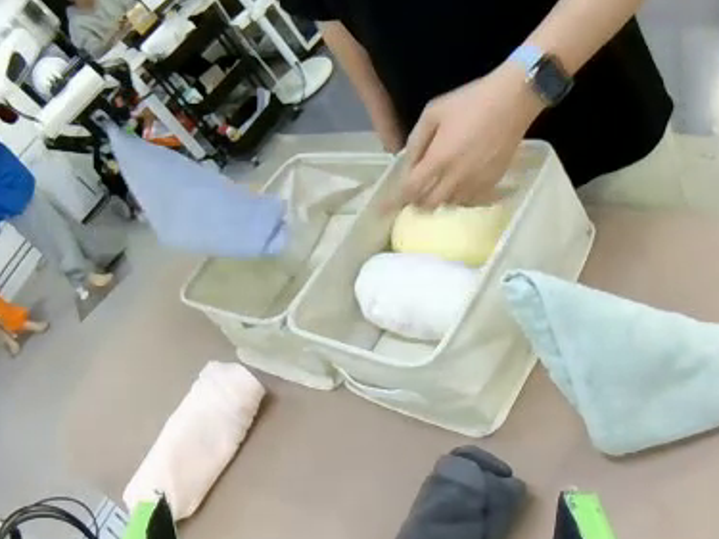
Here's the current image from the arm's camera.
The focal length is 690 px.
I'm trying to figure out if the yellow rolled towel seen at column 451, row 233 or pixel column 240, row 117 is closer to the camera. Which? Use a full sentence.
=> When the yellow rolled towel seen at column 451, row 233 and pixel column 240, row 117 are compared by distance to the camera, the closer is the yellow rolled towel seen at column 451, row 233.
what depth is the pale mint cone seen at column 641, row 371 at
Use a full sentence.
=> The pale mint cone seen at column 641, row 371 is at a depth of 519 millimeters.
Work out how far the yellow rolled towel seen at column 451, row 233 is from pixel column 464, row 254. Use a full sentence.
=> The estimated distance from pixel column 464, row 254 to the yellow rolled towel seen at column 451, row 233 is 33 millimeters.
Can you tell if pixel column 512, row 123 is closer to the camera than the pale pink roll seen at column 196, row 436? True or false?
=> true
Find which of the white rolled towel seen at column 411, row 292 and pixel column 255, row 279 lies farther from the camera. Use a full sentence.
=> Of the white rolled towel seen at column 411, row 292 and pixel column 255, row 279, the more distant from the viewpoint is pixel column 255, row 279.
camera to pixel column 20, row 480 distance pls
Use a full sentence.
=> The camera sees pixel column 20, row 480 at a depth of 2823 millimeters.
